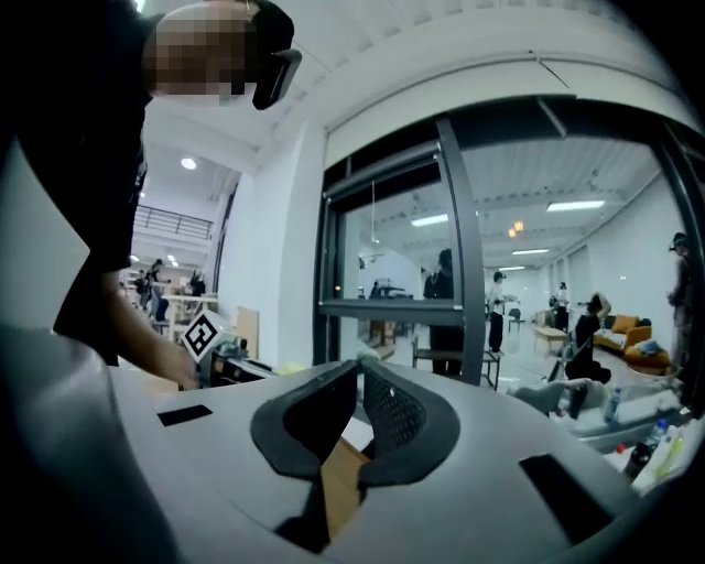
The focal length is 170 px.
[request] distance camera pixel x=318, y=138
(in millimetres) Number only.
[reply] 1147
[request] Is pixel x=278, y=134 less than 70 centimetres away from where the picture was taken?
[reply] No.
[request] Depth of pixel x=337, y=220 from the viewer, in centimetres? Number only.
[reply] 123.3
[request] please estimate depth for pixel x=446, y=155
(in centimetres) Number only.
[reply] 64.4
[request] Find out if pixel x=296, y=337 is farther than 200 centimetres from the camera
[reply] No.
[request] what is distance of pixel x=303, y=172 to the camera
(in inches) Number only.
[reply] 41.2
